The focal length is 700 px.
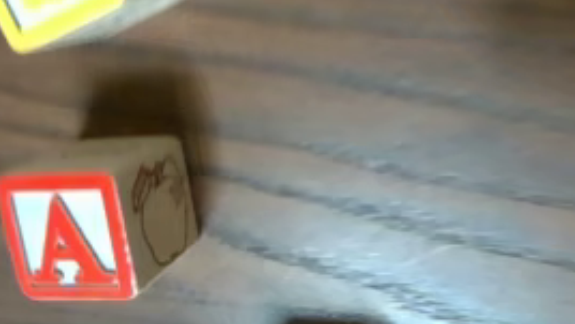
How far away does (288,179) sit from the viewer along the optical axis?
17.0 centimetres

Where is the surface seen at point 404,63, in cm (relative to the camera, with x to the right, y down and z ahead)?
(2.6, -2.2, 15.3)

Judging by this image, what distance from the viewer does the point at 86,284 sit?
0.16m

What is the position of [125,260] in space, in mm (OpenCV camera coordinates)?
(-33, 21, 155)

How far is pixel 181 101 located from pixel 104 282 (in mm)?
45

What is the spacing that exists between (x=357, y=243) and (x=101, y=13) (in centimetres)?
7.7

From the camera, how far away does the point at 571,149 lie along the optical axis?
14.5 centimetres

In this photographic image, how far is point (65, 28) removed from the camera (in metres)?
0.14

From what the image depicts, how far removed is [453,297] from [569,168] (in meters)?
0.04

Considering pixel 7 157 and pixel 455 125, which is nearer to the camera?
pixel 455 125

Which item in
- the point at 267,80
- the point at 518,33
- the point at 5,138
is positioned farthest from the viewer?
the point at 5,138

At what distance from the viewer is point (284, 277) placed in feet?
0.58

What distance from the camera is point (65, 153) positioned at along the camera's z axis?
176 millimetres

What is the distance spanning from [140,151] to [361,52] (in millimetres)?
55

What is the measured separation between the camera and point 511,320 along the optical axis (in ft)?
0.53

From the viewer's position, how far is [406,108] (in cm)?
15.6

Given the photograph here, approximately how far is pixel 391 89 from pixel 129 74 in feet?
0.21

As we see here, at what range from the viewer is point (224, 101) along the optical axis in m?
0.17

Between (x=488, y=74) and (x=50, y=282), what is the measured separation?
106 millimetres

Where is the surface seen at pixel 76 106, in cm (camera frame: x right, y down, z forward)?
(-5.2, -1.4, 18.4)

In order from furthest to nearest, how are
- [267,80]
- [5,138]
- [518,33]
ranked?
1. [5,138]
2. [267,80]
3. [518,33]

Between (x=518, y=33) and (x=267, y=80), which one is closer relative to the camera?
(x=518, y=33)
